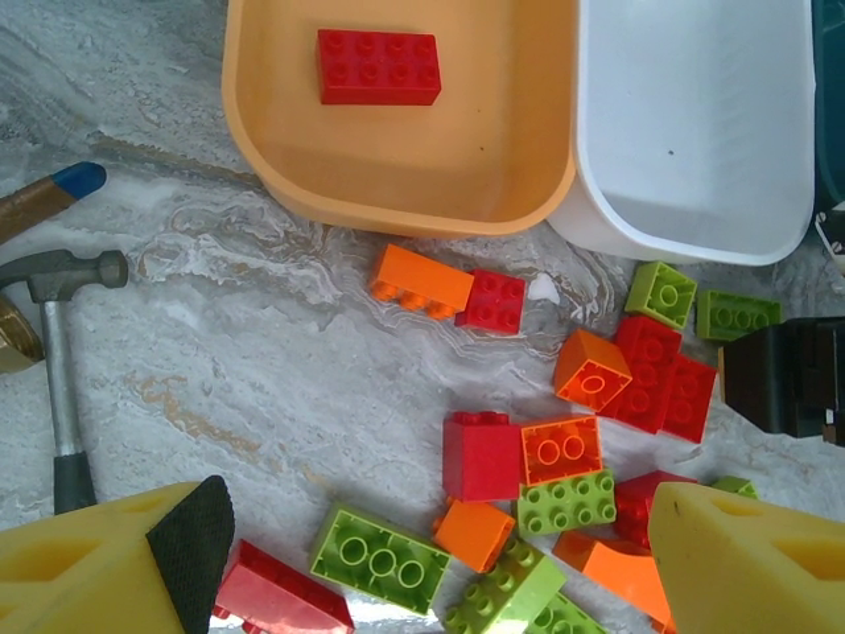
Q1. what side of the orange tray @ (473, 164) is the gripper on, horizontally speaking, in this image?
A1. Left

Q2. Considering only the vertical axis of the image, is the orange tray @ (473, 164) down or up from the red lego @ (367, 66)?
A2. Down

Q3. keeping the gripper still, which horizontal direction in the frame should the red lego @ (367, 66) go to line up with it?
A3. Right

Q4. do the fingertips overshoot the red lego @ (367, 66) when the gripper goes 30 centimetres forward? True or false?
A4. True

